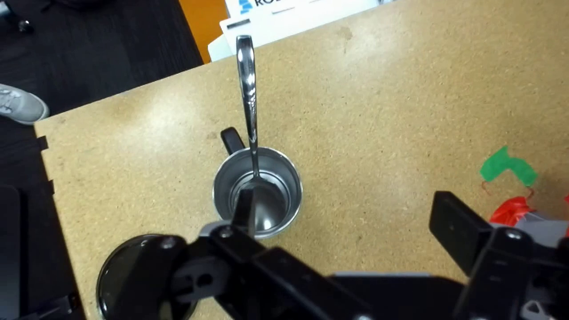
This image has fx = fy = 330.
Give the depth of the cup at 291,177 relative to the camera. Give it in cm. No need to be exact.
34 centimeters
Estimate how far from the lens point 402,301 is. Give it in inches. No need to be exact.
3 inches
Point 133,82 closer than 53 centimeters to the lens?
no
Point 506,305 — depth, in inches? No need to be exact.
3 inches
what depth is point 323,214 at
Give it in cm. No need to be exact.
43 centimeters
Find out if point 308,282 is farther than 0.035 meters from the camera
yes
